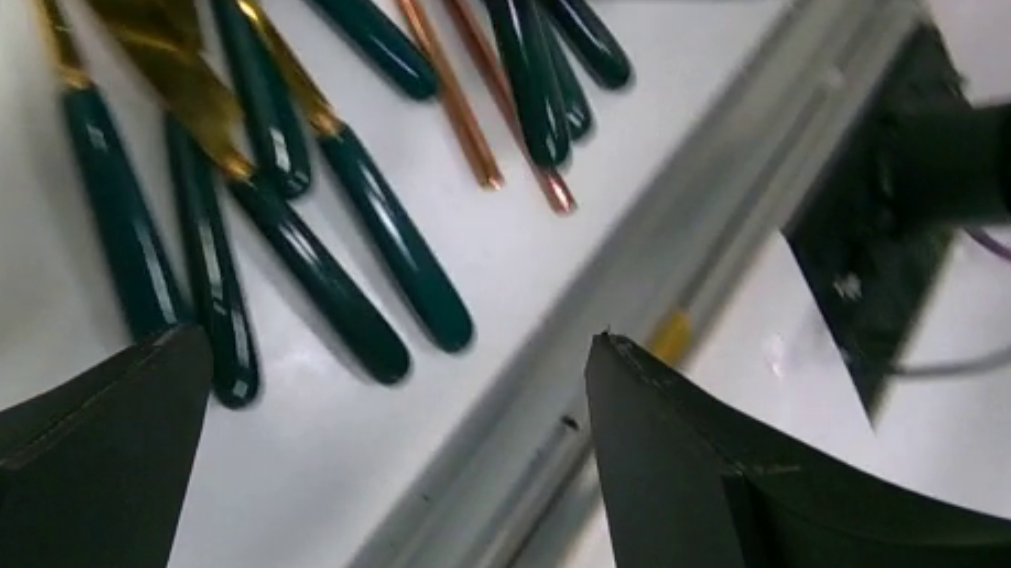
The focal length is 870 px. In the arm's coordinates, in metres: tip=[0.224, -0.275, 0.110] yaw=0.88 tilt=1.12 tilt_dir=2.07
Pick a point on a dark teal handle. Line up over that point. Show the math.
Dark teal handle: at (404, 249)
Going straight down, the gripper lands at: (179, 345)
Gap right in the picture ≈ 0.063 m
Gap up in the picture ≈ 0.029 m
Picture right, in the arm's axes = (cos(yaw), sin(yaw)) = (cos(0.88), sin(0.88)) = (0.637, 0.771)
Picture up, in the arm's axes = (-sin(yaw), cos(yaw)) = (-0.771, 0.637)
Move = gap right × picture right + gap up × picture up = 0.063 × (0.637, 0.771) + 0.029 × (-0.771, 0.637) = (0.018, 0.067) m
Goal = tip + move = (0.224, -0.275) + (0.018, 0.067) = (0.242, -0.208) m
Distance to move = √(0.018² + 0.067²) = 0.069 m
Lined up before the move (within 0.02 m)? 0.069 ≥ 0.02, so no
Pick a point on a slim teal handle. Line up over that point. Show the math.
Slim teal handle: at (216, 289)
Going straight down, the gripper lands at: (179, 345)
Gap right in the picture ≈ 0.006 m
Gap up in the picture ≈ 0.014 m
Picture right, in the arm's axes = (cos(yaw), sin(yaw)) = (cos(0.88), sin(0.88)) = (0.637, 0.771)
Picture up, in the arm's axes = (-sin(yaw), cos(yaw)) = (-0.771, 0.637)
Move = gap right × picture right + gap up × picture up = 0.006 × (0.637, 0.771) + 0.014 × (-0.771, 0.637) = (-0.007, 0.014) m
Goal = tip + move = (0.224, -0.275) + (-0.007, 0.014) = (0.217, -0.261) m
Distance to move = √((-0.007)² + 0.014²) = 0.016 m
Lined up before the move (within 0.02 m)? 0.016 < 0.02, so yes
